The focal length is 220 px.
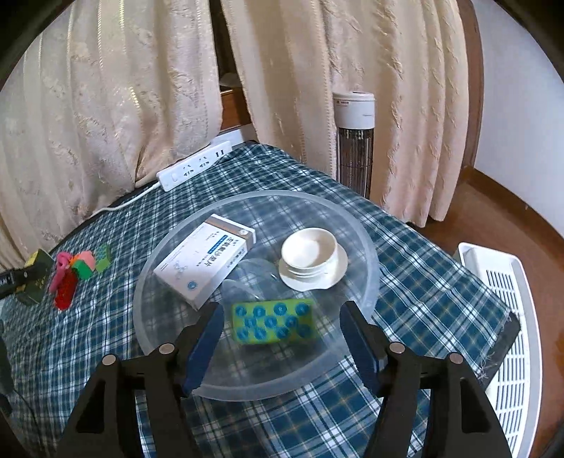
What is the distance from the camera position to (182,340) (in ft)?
0.25

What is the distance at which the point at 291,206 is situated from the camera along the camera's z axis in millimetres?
241

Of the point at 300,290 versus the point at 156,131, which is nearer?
the point at 300,290

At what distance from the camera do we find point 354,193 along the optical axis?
0.28 meters

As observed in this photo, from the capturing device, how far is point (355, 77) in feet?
1.76

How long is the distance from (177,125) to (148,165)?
0.16 m

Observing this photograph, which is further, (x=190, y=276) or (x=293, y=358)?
(x=190, y=276)

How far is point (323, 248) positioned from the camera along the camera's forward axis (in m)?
0.20

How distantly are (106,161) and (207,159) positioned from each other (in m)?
0.24

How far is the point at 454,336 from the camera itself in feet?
0.40

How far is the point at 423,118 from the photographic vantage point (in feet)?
2.24

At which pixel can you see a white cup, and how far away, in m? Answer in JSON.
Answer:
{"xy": [310, 254], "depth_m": 0.199}

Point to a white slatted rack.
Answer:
(513, 376)

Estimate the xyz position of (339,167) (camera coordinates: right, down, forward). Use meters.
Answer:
(0.154, -0.222, 0.558)

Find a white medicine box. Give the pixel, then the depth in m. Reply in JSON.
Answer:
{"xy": [204, 264], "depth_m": 0.196}

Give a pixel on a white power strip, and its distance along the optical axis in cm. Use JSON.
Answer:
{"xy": [194, 169], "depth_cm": 42.7}

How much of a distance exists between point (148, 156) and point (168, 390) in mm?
550

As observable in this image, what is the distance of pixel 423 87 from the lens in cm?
57.2

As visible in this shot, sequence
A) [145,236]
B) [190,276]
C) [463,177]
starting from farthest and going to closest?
[463,177] > [145,236] > [190,276]

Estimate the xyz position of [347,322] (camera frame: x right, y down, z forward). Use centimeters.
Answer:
(3.1, 3.6, 9.7)

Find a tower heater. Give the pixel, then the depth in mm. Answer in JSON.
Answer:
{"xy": [354, 141], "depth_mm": 514}

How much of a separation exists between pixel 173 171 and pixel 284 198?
29.9 cm

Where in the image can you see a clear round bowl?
[370,254]
